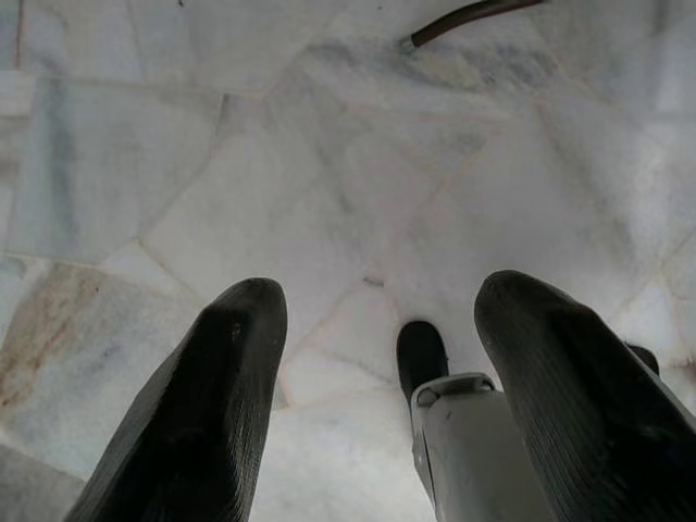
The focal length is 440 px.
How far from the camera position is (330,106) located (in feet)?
2.34

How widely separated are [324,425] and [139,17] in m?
0.77

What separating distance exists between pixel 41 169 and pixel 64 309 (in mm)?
251

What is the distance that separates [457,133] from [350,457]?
523 millimetres

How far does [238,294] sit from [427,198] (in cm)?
62.4

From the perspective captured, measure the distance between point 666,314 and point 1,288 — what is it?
1.06 m

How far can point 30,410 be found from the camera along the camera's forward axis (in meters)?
0.73

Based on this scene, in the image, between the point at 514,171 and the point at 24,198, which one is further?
the point at 24,198

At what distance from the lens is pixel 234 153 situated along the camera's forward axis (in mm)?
723

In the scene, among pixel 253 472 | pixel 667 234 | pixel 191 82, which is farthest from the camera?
pixel 191 82

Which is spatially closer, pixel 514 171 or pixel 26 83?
pixel 514 171

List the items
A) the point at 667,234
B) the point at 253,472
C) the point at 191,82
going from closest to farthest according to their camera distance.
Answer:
the point at 253,472
the point at 667,234
the point at 191,82

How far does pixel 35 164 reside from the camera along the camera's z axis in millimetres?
770

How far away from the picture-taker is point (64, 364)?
72.8 centimetres

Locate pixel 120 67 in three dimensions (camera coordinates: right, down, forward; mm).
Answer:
(-409, -339, 776)

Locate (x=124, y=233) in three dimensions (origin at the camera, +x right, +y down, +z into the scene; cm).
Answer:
(-37.8, -4.5, 73.3)

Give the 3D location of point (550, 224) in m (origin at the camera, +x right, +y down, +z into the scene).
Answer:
(0.300, -0.054, 0.666)

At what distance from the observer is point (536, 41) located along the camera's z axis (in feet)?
2.26

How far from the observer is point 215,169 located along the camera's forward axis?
724 mm

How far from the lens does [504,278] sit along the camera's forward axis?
3.92 inches

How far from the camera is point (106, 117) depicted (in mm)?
765

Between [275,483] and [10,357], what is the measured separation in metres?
0.49

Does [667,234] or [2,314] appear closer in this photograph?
[667,234]
